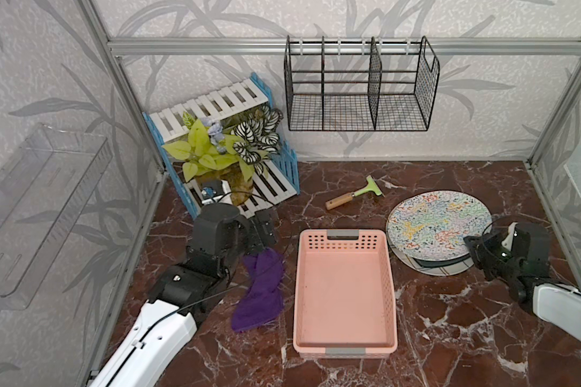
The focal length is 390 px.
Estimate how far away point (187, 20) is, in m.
0.93
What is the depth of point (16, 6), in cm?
71.4
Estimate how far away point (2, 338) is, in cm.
68.9
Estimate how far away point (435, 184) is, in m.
1.18
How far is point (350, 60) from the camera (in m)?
1.02
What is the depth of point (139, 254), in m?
1.04
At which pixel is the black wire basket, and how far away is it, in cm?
(330, 85), 107.6 cm
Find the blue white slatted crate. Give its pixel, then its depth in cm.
(163, 123), 92.6 cm
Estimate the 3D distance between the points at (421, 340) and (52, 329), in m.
0.78
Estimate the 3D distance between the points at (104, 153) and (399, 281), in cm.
70.6
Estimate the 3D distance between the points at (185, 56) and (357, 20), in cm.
44.5
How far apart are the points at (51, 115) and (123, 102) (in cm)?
26.8
